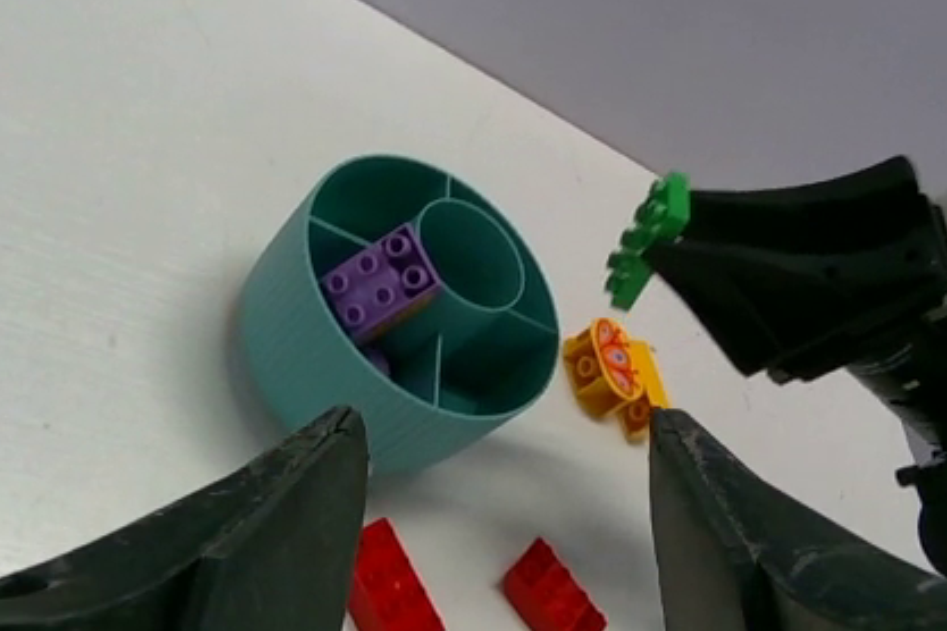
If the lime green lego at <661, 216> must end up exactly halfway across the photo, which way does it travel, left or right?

Left

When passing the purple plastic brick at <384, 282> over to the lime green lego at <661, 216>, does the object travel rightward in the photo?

Yes

